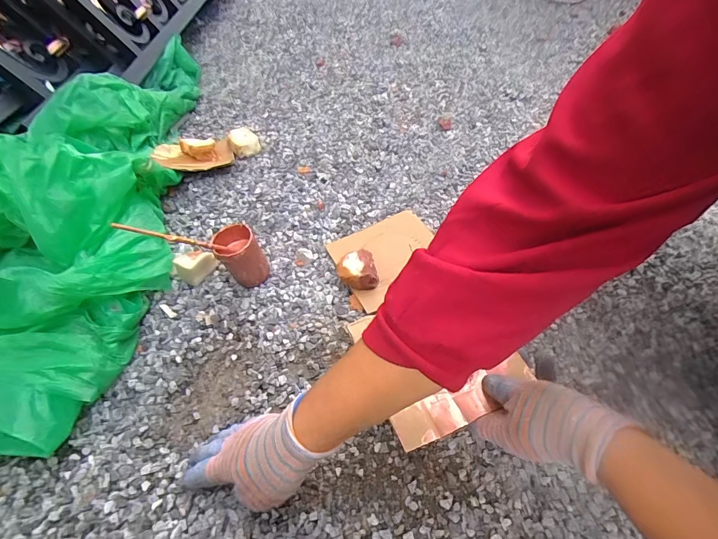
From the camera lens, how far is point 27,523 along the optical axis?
38.4cm

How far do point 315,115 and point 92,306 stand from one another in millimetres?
562

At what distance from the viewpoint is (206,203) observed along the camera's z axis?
0.654 m

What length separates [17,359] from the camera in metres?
0.429

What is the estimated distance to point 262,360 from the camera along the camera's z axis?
0.481m

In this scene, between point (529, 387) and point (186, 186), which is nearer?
point (529, 387)

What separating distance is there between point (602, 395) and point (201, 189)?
671mm

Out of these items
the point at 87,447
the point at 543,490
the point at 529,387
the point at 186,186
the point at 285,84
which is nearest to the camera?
the point at 529,387

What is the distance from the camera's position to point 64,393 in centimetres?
41.3

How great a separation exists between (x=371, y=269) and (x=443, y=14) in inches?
42.85

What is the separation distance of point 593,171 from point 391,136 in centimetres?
60.5

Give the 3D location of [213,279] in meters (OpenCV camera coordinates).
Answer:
(-0.216, 0.015, 0.560)

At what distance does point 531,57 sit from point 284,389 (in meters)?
1.017

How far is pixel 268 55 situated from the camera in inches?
39.62

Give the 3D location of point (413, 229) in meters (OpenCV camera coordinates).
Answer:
(0.085, -0.063, 0.588)

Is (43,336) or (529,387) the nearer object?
(529,387)

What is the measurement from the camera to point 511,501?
370 mm

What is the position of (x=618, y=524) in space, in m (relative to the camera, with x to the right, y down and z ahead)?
(0.243, 0.240, 0.354)

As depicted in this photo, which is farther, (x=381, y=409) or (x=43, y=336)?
(x=43, y=336)

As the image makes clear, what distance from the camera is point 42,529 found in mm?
379

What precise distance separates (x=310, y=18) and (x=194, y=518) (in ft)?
4.283

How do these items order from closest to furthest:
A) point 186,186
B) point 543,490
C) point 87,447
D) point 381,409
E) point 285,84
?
point 381,409 < point 543,490 < point 87,447 < point 186,186 < point 285,84

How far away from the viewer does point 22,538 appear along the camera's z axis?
0.377 m
